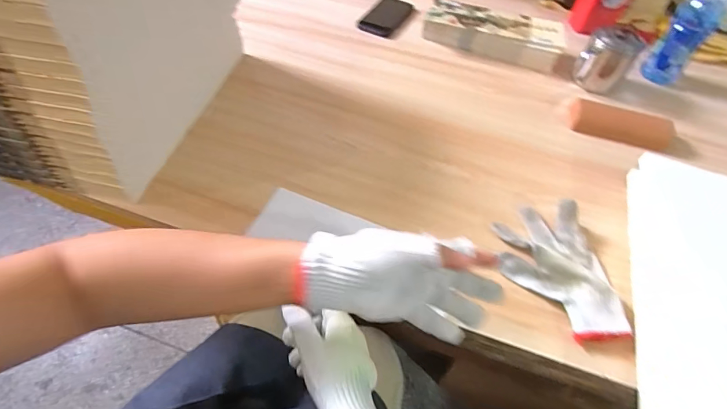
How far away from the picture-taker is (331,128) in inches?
25.47

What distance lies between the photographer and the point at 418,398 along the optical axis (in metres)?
1.18

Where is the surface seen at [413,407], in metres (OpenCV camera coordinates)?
(0.140, 0.562, 1.121)

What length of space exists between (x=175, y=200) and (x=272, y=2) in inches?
21.49

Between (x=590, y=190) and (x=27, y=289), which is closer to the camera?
(x=27, y=289)

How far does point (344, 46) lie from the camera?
2.620 feet

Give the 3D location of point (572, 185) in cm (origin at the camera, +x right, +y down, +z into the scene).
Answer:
(31.6, -2.8, 61.7)

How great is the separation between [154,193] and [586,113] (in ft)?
2.22

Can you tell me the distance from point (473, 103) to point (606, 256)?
32.9 centimetres

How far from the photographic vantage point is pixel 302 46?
2.604 ft

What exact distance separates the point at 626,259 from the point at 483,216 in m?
0.19

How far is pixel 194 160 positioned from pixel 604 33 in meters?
0.73

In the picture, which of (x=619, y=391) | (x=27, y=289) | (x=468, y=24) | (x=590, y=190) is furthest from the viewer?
(x=468, y=24)

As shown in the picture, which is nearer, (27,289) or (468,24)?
(27,289)

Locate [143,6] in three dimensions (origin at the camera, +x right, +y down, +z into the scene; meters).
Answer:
(-0.360, -0.324, 0.677)

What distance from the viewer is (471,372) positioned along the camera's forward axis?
1.14m

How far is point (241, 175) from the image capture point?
0.58 m

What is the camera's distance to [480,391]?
1120mm

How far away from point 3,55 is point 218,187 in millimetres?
251

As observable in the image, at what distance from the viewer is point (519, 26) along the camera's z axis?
0.79 metres

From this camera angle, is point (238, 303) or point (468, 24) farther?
point (468, 24)

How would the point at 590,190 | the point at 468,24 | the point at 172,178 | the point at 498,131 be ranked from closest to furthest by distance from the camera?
the point at 172,178, the point at 590,190, the point at 498,131, the point at 468,24

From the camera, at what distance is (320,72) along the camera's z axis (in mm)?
741
